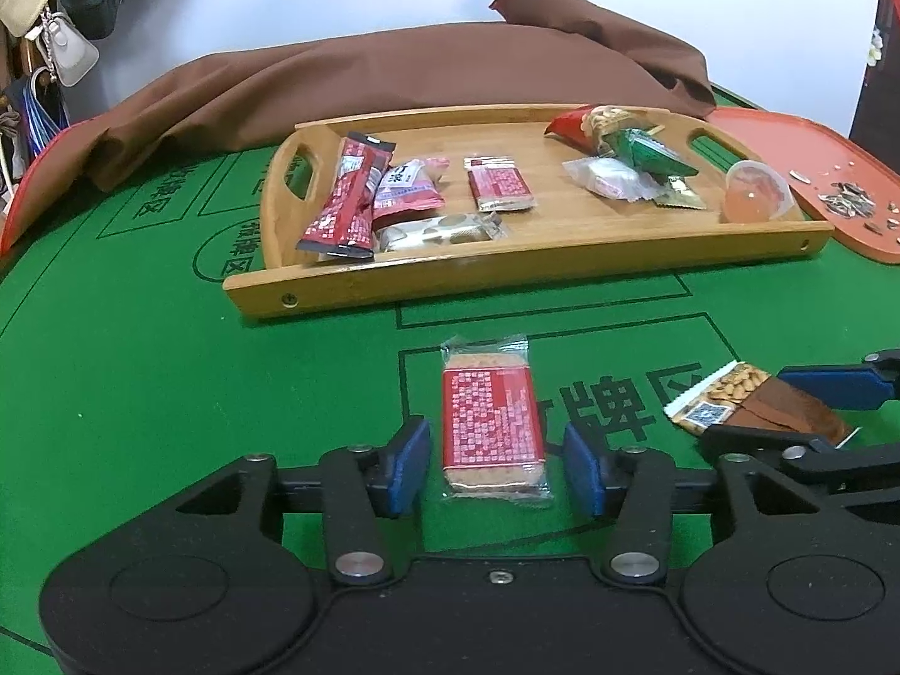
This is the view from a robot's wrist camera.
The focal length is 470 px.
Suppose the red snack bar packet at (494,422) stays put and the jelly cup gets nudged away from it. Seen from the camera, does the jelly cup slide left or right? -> Right.
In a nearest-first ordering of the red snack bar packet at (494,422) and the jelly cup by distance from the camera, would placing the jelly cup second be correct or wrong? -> Correct.
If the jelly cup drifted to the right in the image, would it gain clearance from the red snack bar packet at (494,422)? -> Yes.
